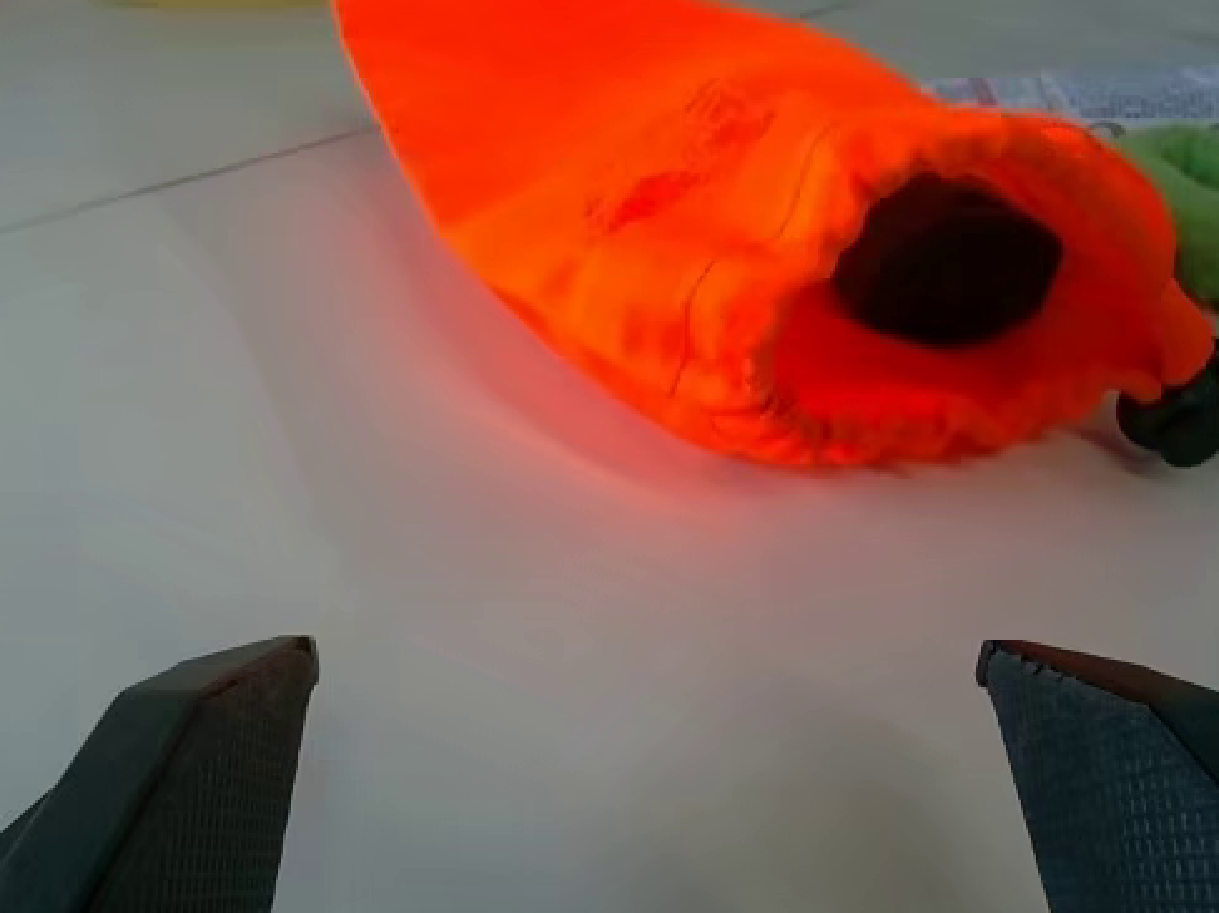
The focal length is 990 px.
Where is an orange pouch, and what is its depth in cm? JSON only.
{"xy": [763, 249], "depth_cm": 14.8}
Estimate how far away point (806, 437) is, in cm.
17.6
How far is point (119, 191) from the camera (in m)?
0.28
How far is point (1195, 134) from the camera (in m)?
0.26
